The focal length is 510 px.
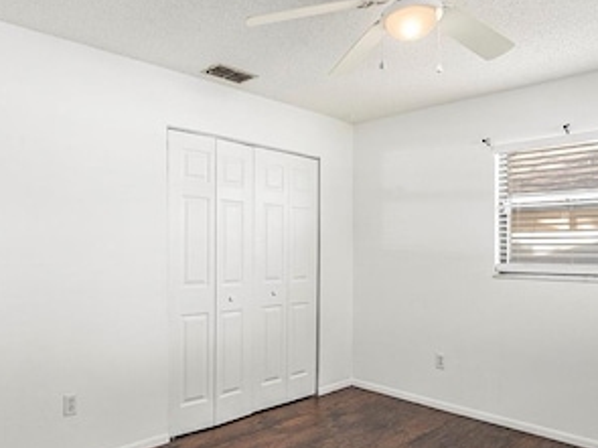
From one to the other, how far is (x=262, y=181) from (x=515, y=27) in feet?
6.24

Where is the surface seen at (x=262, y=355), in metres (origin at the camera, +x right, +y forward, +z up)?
(-0.31, 3.93, -1.04)

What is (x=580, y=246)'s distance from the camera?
3658 mm

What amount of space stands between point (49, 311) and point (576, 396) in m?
3.36

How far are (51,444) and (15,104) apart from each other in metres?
1.85

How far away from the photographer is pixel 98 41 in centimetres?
281

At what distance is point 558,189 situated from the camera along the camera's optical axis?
378cm

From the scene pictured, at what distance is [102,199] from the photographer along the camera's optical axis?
114 inches

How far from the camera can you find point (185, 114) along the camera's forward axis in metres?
3.39

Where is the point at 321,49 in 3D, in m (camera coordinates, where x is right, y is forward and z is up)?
(0.10, 3.03, 0.98)

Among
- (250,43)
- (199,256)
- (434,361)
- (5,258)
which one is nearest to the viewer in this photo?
(5,258)

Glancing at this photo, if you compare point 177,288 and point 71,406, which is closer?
point 71,406

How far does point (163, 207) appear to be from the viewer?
3215 millimetres

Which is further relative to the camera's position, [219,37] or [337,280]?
[337,280]

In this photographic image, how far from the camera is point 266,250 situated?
3.99 metres

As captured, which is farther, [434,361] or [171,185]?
[434,361]

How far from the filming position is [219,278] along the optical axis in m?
3.61

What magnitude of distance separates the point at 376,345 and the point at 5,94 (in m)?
3.48

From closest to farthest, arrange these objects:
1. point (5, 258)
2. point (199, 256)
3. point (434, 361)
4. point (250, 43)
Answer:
point (5, 258), point (250, 43), point (199, 256), point (434, 361)

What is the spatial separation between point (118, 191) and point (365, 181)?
2435 mm

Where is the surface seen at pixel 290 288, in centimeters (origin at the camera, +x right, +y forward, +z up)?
(-10, 419, -55)

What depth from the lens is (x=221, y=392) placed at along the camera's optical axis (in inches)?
141

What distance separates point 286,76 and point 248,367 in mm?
2120
